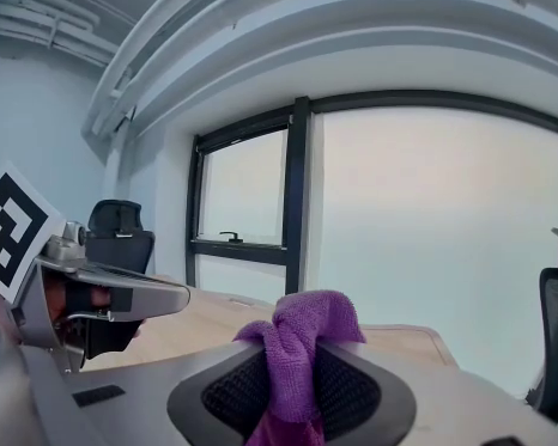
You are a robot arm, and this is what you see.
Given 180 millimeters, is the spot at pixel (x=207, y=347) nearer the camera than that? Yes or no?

no

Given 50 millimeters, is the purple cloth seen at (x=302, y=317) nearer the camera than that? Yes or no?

no

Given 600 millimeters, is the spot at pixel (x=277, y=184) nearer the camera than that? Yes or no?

no

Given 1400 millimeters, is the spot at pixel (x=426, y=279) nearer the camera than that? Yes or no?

yes

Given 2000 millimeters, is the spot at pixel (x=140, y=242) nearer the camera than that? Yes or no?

yes

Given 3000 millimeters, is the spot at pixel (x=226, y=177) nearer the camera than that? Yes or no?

yes

